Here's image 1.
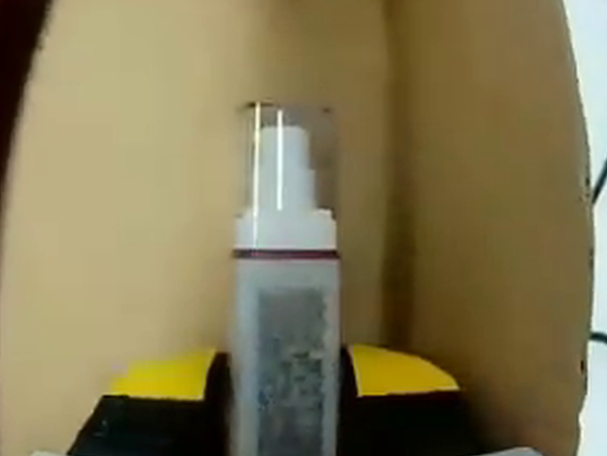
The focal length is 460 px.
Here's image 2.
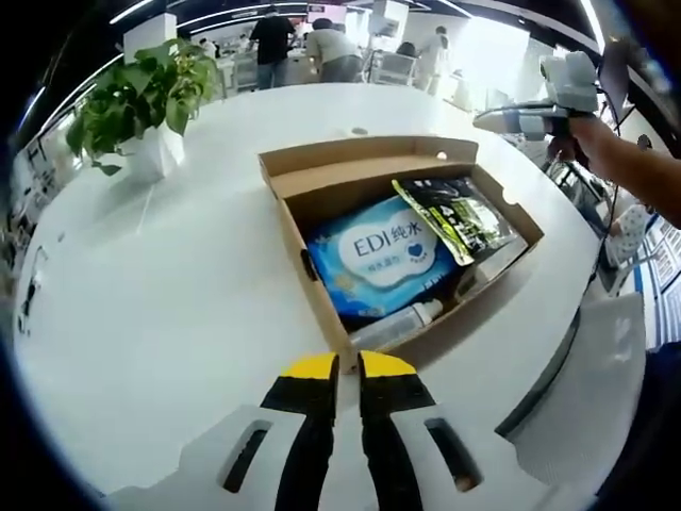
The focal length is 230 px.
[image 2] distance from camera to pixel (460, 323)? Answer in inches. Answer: 9.2
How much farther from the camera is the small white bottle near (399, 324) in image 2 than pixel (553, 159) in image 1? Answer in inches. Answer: 5.0
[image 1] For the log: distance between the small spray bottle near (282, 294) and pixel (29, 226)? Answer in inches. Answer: 3.1
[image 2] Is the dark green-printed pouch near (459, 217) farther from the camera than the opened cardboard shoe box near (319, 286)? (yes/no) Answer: yes
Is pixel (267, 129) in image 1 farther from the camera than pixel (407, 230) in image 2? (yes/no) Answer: no
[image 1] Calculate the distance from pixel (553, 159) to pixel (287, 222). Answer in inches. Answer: 2.5
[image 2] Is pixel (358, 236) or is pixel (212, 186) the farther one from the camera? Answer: pixel (212, 186)
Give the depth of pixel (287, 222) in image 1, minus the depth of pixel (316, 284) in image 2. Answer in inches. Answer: -1.5
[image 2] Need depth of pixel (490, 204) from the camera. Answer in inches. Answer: 10.4
